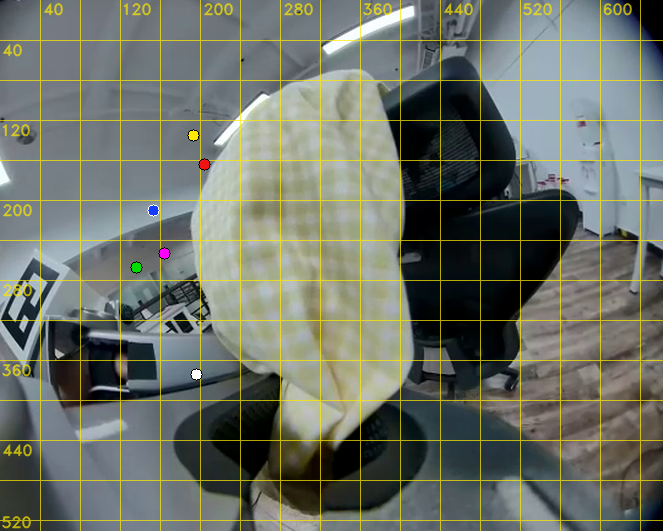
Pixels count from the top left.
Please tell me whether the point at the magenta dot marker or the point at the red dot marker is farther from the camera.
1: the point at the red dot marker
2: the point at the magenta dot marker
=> 2
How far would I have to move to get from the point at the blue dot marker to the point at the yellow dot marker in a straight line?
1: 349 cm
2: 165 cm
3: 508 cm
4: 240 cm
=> 2
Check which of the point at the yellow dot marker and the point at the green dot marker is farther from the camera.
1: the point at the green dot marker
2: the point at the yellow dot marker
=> 1
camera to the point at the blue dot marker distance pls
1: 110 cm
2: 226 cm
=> 2
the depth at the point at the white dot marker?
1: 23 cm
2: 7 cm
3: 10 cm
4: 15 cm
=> 2
